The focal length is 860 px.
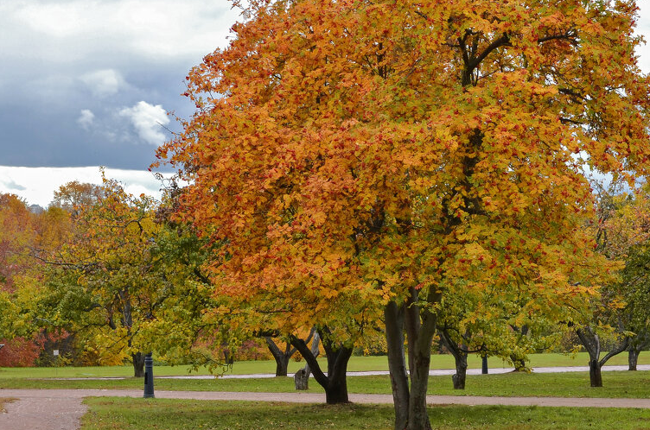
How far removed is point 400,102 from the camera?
13660 mm

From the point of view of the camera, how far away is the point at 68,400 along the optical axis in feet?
88.9

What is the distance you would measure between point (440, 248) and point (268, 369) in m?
36.2

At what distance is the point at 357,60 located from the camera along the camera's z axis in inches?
593

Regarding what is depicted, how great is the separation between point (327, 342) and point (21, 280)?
2418cm

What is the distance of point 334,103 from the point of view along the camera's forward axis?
574 inches

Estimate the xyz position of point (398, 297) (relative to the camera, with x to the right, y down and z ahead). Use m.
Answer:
(1.18, 1.33, 13.98)

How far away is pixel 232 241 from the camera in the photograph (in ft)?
54.7

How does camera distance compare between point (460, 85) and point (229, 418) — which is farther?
point (229, 418)

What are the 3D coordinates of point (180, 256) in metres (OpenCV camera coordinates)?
(-3.62, 1.02, 21.63)

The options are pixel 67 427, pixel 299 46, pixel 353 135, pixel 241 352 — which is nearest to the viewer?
pixel 353 135

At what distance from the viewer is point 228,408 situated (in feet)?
79.5

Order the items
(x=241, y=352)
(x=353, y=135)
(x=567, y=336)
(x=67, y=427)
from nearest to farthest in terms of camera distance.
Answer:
(x=353, y=135)
(x=67, y=427)
(x=567, y=336)
(x=241, y=352)

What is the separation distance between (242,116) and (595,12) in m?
6.25

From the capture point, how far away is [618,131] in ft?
46.9

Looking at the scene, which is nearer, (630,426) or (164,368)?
(630,426)

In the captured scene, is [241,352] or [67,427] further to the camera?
[241,352]

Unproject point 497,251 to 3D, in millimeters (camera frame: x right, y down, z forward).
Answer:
(2621, 554, 13155)

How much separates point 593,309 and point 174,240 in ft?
42.9

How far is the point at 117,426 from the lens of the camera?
19278 millimetres

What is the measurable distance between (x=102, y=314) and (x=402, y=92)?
2184 cm

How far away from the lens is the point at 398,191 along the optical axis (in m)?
13.9

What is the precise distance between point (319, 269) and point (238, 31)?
22.9ft
